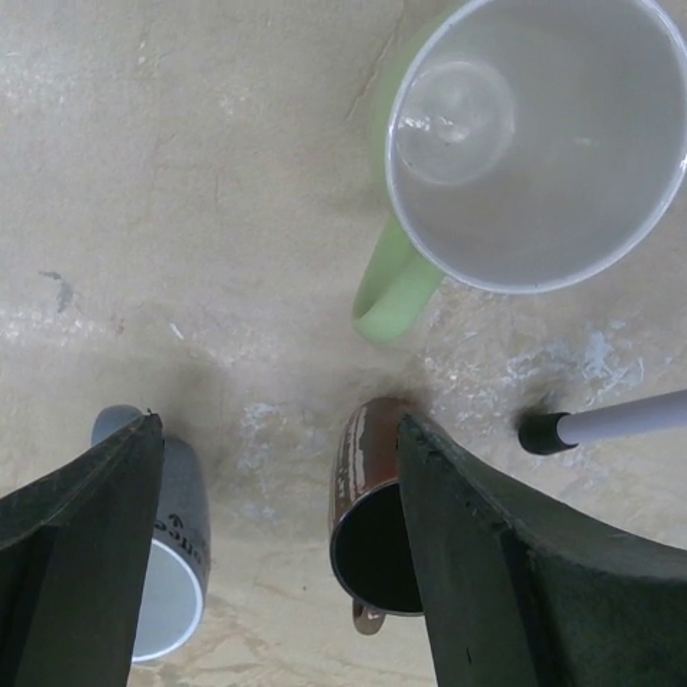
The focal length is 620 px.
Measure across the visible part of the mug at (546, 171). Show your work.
Physical size ≈ 8.2 cm
Endpoints: (375, 171), (684, 171)
Size in the image = 684 − 375 = 309 px
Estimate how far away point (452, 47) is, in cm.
24.1
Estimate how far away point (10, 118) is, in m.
0.256
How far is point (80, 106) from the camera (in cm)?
25.4
